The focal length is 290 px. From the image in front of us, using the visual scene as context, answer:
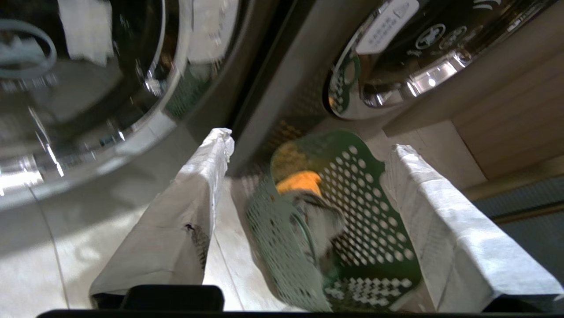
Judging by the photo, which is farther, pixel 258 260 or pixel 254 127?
pixel 258 260

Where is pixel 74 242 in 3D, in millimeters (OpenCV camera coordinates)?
(-401, 154, 549)

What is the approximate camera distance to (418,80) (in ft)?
2.122

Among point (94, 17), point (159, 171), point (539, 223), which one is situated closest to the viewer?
point (94, 17)

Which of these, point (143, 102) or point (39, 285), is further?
point (39, 285)

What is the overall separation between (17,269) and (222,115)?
1.557 feet

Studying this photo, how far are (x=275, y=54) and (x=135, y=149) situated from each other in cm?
23.3

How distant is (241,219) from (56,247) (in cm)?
41.5

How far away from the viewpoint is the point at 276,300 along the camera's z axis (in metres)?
0.741

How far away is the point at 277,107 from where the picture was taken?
0.508 metres

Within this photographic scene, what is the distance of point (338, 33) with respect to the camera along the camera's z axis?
0.385m

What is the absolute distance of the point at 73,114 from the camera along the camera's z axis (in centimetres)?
30.0

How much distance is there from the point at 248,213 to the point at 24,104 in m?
0.592

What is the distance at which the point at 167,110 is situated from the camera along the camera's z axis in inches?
14.33

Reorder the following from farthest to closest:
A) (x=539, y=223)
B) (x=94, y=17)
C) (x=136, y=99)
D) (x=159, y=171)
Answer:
(x=539, y=223) → (x=159, y=171) → (x=136, y=99) → (x=94, y=17)

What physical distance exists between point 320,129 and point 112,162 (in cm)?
41.6

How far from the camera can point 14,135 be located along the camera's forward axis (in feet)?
0.910

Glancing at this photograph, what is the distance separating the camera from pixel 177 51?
0.295 meters

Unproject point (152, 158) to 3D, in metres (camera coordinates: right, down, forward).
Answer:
(-0.201, -0.006, 0.443)

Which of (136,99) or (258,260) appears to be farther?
(258,260)

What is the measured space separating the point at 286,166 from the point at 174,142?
309mm

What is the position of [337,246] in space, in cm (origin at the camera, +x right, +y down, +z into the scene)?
(15.7, 23.5, 80.4)

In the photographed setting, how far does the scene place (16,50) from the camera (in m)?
0.217
